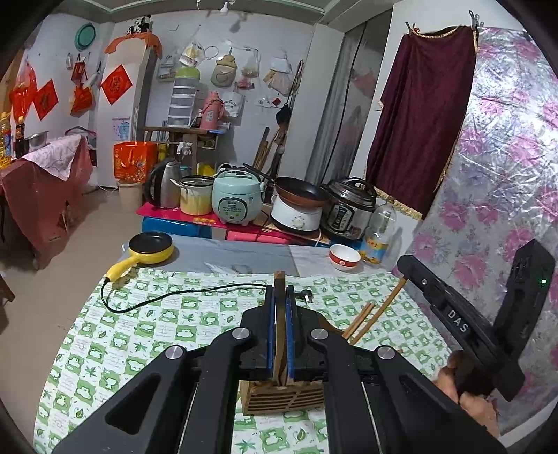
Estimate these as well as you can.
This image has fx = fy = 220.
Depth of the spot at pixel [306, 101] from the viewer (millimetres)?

1833 millimetres

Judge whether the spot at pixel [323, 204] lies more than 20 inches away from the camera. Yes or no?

yes

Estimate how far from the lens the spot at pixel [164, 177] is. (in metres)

0.819 metres

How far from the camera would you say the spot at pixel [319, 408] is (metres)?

0.287 metres

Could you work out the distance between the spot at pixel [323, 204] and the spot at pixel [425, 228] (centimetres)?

42.3 centimetres

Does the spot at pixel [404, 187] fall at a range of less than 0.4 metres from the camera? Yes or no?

no

